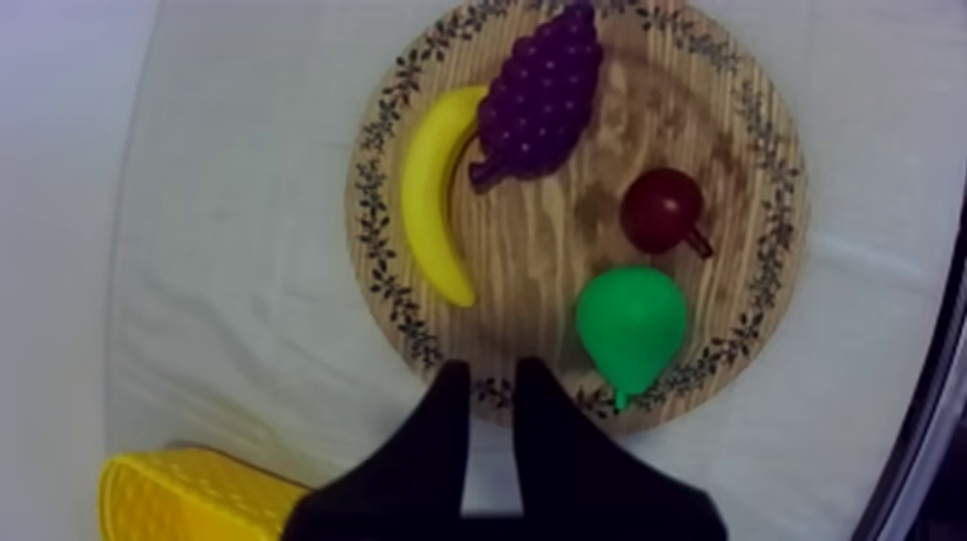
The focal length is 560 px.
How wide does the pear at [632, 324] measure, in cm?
About 7.0cm
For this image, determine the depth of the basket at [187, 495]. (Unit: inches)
About 14.0in
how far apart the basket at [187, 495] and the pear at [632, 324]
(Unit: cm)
About 34.6cm
